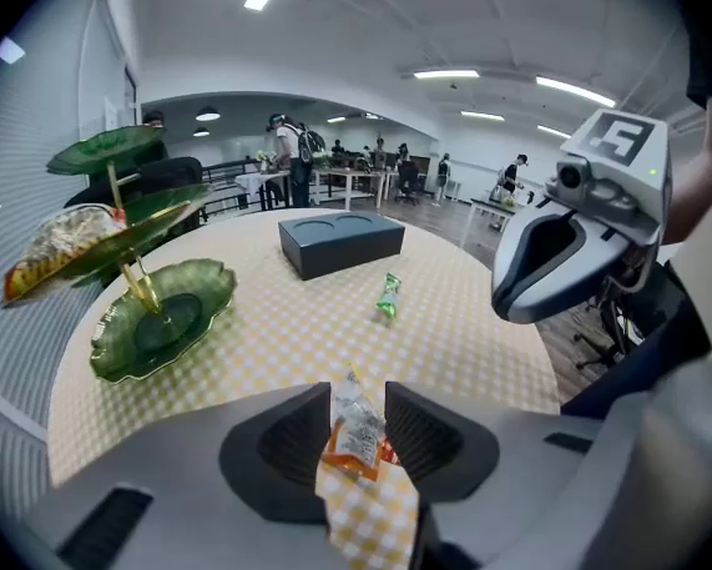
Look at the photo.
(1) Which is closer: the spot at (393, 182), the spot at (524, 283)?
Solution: The spot at (524, 283)
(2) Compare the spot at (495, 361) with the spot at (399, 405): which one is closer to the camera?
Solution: The spot at (399, 405)
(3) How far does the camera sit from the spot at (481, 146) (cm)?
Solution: 421 centimetres
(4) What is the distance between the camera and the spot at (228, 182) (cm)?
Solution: 289 centimetres
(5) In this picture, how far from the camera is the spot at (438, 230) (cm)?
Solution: 301 centimetres
